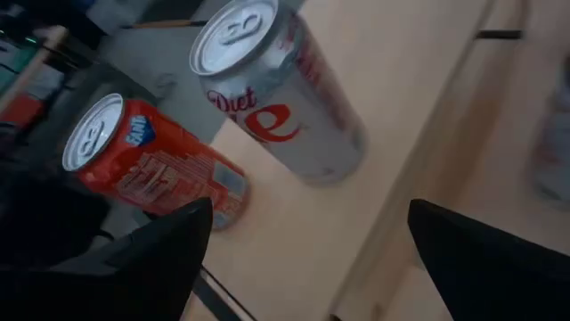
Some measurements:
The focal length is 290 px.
If someone named the wrong side of the silver Diet Coke can at column 285, row 88 for the red can at column 143, row 168 from the camera's view, which side would the error say: left or right?

right

To set a cup down right next to the red can at column 143, row 168, which side of the image should it go on, left or right?

left

If the photo is trimmed a little at a time from the top, which of the red can at column 143, row 168 or the silver Diet Coke can at column 285, row 88 gets cut off first?

the silver Diet Coke can

Rotate this image 180 degrees: would the red can at column 143, row 168 then appear higher than the silver Diet Coke can at column 285, row 88?

yes

